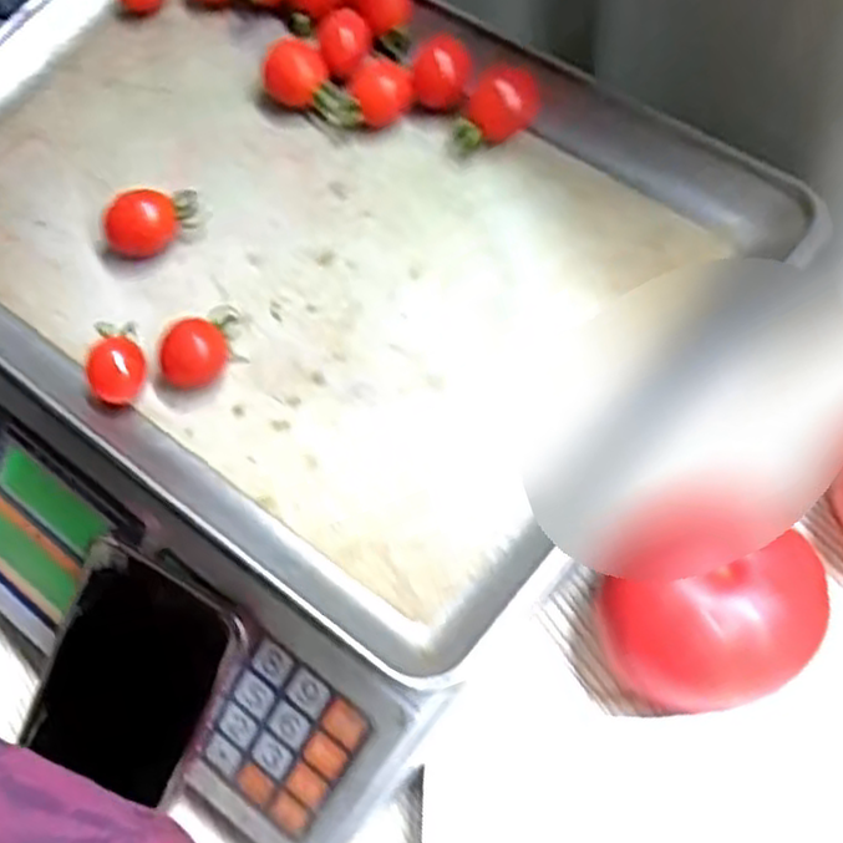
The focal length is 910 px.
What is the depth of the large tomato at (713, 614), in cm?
36.0
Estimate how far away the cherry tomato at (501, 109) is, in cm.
35.6
